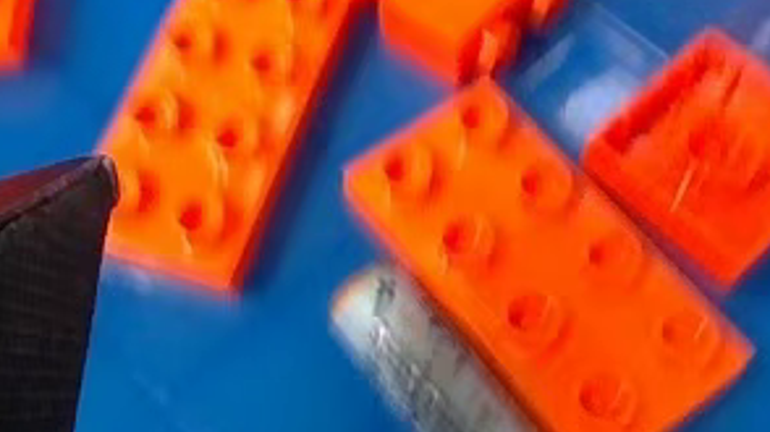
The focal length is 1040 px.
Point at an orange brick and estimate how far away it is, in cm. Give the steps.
Position in the image: (543, 276)
Edges: (416, 121), (678, 429)
Apparent span = √((678 - 416)² + (429 - 121)²) = 404 px
Physical span ≈ 6.1 cm
Distance from the camera = focal length × physical span / apparent span = 1040 × 6.1 / 404 = 15.7 cm
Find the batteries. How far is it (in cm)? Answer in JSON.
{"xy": [457, 407], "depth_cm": 15.2}
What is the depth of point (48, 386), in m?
0.08
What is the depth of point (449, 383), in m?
0.15
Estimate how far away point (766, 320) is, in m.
0.16
